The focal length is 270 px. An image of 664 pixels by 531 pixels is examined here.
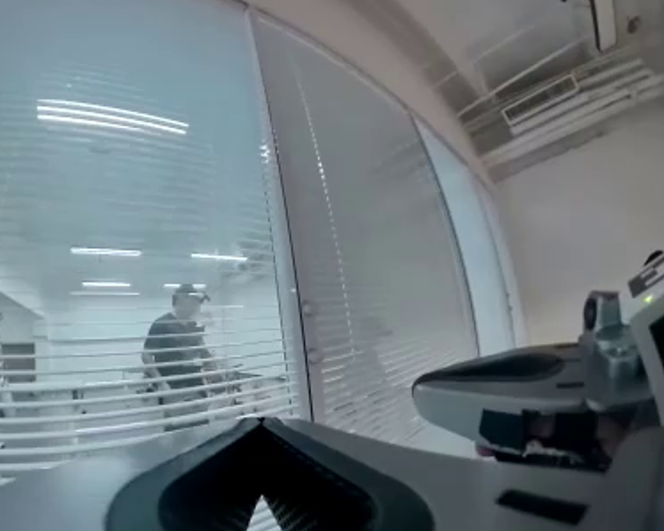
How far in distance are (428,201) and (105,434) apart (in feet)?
4.410

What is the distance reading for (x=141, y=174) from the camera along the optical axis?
36.0 cm

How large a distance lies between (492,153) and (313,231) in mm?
3303

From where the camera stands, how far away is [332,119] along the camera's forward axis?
0.859 meters

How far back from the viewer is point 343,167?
80.2 centimetres

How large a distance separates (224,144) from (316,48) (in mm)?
862

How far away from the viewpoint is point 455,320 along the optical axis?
43.06 inches

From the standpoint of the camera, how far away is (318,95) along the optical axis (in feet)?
2.816

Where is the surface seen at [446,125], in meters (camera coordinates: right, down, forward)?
(1.020, -1.197, 2.235)

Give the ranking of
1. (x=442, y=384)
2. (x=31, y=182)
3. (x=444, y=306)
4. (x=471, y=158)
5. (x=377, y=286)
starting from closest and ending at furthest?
(x=442, y=384) < (x=31, y=182) < (x=377, y=286) < (x=444, y=306) < (x=471, y=158)

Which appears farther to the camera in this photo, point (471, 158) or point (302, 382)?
point (471, 158)

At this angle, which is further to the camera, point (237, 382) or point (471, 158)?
point (471, 158)

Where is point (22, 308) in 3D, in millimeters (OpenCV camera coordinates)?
(-377, 44, 189)

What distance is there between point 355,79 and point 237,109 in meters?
0.850

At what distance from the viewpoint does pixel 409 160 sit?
1.227 meters

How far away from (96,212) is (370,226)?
0.677 metres

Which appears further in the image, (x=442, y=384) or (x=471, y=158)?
(x=471, y=158)

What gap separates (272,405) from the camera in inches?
16.53

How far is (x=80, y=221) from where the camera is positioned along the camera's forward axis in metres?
0.273

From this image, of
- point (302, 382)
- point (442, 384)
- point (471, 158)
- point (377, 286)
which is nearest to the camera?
point (442, 384)

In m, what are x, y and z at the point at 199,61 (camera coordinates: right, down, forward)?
(-0.289, -0.518, 0.529)

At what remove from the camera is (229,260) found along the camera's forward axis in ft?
1.451

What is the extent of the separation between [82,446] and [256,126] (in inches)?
27.69
